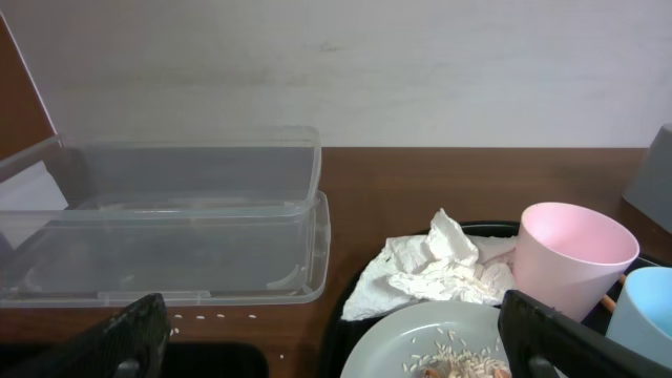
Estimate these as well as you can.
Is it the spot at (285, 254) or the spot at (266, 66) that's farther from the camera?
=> The spot at (266, 66) is the farther one.
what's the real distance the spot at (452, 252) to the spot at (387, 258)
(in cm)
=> Straight line: 5.8 cm.
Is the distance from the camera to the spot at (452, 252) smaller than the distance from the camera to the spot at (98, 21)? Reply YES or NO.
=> YES.
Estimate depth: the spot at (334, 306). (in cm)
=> Roughly 31.4 cm.
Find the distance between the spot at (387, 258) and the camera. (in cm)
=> 30.6 cm from the camera.
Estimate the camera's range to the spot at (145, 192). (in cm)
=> The depth is 46.8 cm.
